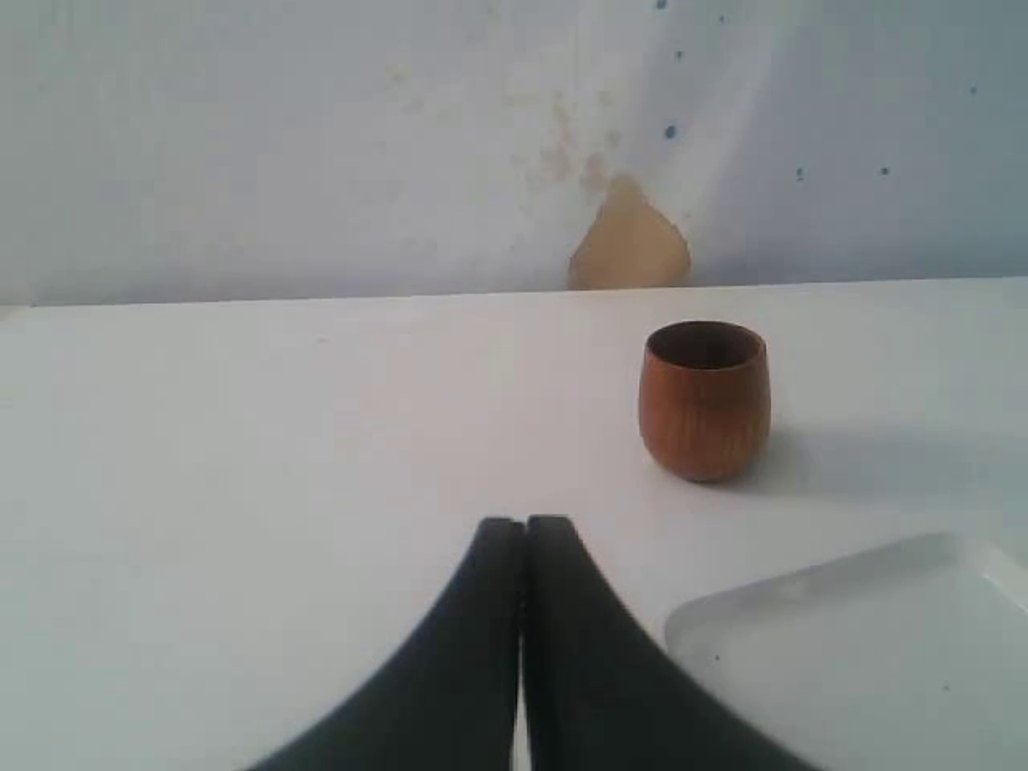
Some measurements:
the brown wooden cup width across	69mm.
